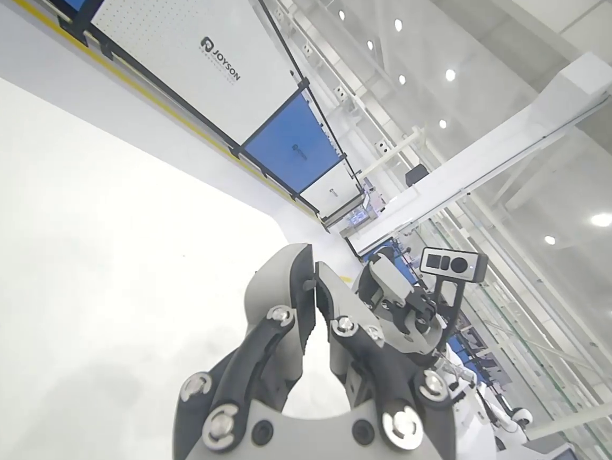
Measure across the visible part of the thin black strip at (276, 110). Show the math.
Actual span ~ 85.9 cm
Edges: (241, 146), (308, 79)
Apparent span = sqrt((308 - 241)**2 + (146 - 79)**2) = 95 px
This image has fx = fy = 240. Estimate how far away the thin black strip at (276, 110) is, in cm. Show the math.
Depth = focal length * actual span / apparent span = 240 * 85.9 / 95 = 217.0 cm
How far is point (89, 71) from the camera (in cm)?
128.3
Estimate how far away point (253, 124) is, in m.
2.25
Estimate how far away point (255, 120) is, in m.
2.23
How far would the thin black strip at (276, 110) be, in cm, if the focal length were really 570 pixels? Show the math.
Depth = focal length * actual span / apparent span = 570 * 85.9 / 95 = 515.4 cm
